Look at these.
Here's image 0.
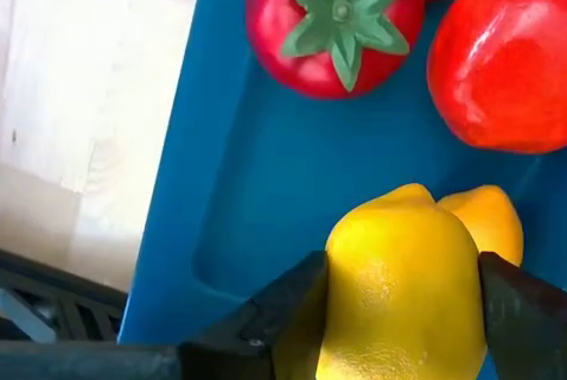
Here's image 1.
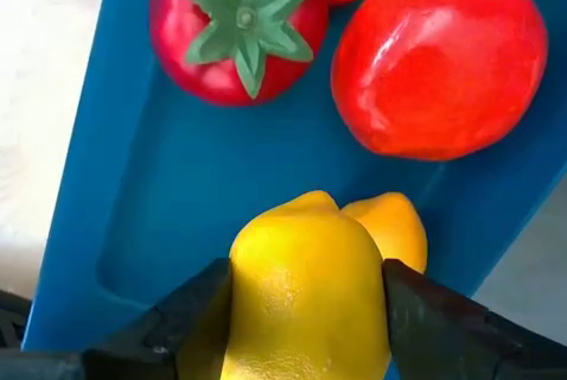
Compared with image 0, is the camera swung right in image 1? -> Yes
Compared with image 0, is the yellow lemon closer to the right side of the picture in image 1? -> No
